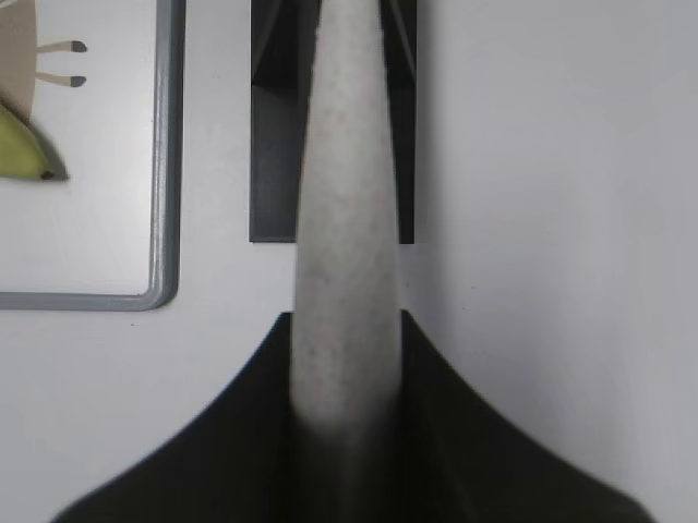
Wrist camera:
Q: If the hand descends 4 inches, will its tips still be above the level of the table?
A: yes
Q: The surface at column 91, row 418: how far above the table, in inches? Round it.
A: Its height is 0 inches.
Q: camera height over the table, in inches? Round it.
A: The camera is at 10 inches.
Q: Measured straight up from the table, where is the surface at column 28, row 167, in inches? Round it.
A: Its height is 1 inch.
